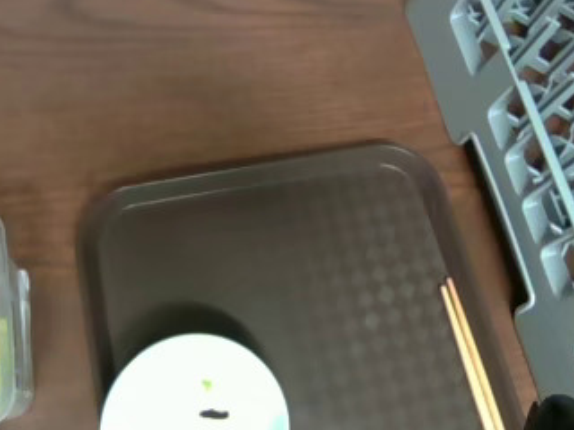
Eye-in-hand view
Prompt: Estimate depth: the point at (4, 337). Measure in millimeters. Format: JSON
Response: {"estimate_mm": 321}

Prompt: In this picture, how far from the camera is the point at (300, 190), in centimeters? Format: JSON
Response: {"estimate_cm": 48.8}

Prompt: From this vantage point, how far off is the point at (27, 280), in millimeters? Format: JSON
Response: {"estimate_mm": 417}

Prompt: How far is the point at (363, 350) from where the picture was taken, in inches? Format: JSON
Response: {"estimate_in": 17.6}

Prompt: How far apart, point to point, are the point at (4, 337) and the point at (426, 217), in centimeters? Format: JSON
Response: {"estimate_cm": 33.4}

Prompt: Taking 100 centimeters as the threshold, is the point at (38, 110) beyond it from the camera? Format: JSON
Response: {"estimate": false}

